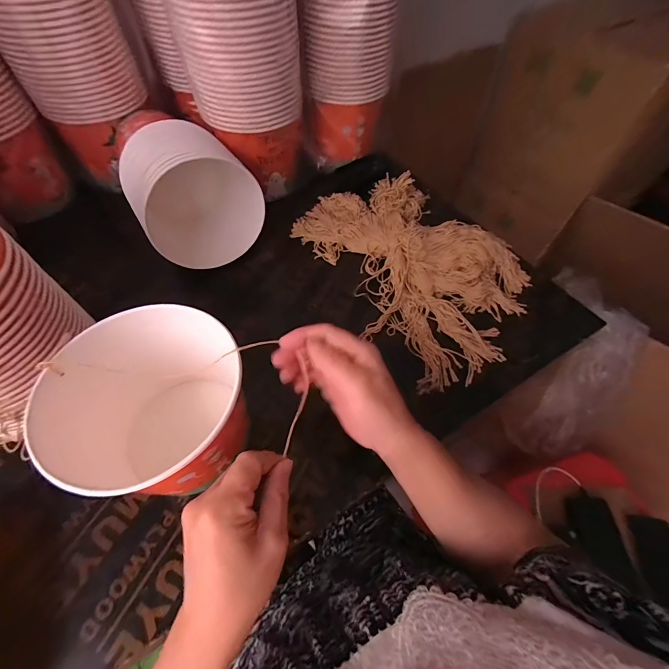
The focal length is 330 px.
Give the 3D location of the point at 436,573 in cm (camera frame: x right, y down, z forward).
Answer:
(14.3, 33.5, 46.7)

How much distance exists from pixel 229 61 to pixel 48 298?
373 mm

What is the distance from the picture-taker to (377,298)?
1.657 ft

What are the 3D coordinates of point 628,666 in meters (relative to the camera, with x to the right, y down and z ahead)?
(0.153, 0.173, 0.173)

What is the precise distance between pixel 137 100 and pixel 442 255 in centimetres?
55.4

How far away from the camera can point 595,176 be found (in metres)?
0.87

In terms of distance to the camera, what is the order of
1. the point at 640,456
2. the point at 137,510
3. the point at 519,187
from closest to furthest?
the point at 137,510, the point at 640,456, the point at 519,187

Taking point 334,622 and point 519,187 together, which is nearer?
point 334,622

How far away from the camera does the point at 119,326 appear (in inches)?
13.00

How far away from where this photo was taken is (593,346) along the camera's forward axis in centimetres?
59.1

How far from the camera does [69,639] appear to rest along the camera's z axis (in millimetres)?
285

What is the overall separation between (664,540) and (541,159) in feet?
3.28

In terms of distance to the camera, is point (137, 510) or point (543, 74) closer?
point (137, 510)

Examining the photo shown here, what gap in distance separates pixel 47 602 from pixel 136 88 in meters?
0.68

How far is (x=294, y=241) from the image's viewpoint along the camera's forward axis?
22.41 inches

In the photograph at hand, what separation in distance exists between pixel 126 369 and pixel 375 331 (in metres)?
0.30

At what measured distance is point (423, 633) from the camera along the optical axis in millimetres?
231

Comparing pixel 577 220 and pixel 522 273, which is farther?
pixel 577 220

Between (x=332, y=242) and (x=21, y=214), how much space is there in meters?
0.52

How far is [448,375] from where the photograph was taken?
0.43 metres

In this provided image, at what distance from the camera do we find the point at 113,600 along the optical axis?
0.993 ft

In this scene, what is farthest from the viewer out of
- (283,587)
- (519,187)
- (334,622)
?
(519,187)

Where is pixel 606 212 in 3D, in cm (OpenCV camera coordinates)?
(68.4, -30.6, 83.9)
